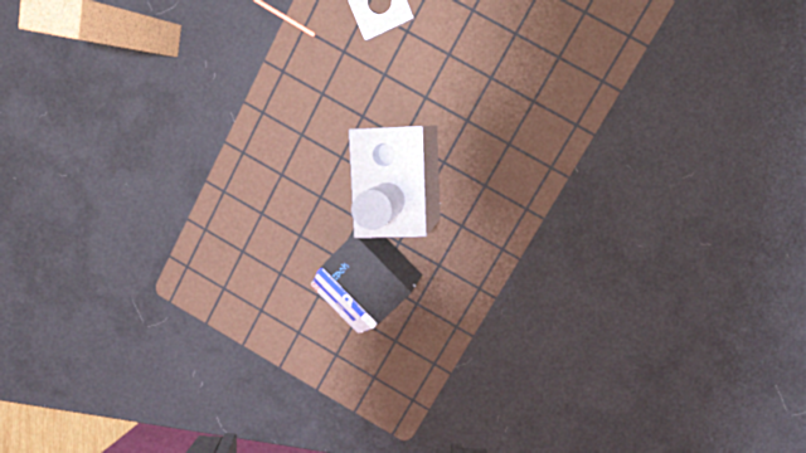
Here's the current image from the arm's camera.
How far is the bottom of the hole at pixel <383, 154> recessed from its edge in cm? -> 2.1 cm
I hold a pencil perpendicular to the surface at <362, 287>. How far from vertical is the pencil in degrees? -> 0 degrees
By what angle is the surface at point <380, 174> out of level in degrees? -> 0 degrees
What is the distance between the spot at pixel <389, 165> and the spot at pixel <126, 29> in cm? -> 18.6 cm
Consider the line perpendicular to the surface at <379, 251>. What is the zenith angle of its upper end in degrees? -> 89 degrees
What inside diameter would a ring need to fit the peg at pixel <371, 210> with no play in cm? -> 2.2 cm
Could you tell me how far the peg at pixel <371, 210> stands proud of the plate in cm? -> 4.6 cm
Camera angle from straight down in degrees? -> 13 degrees
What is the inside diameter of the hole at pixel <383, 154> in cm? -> 1.4 cm
